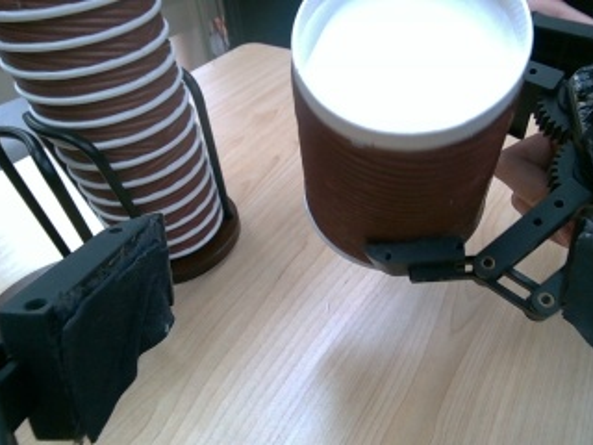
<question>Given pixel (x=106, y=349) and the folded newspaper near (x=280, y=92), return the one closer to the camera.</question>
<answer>I can't tell, because I don't see any folded newspaper.</answer>
